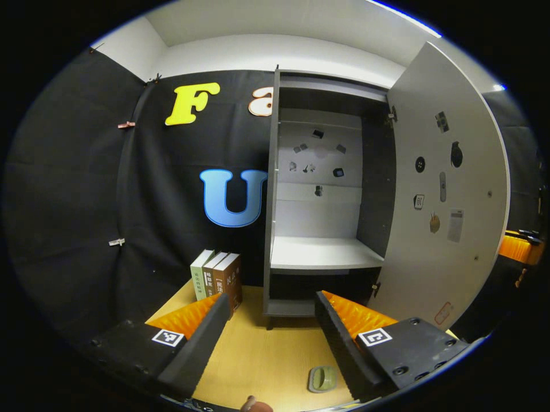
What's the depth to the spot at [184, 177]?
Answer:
32.1 inches
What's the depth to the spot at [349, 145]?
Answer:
27.7 inches
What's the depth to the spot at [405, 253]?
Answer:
14.3 inches
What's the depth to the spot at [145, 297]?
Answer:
30.1 inches
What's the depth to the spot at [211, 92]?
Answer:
30.7 inches
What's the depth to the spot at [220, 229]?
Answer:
34.2 inches
